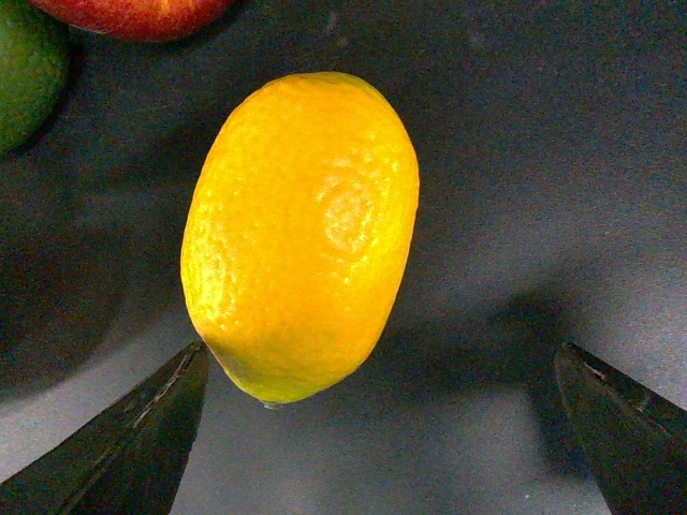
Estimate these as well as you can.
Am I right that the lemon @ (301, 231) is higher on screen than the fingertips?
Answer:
Yes.
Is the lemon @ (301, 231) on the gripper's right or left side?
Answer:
Left.
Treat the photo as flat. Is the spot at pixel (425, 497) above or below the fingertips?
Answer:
Below.
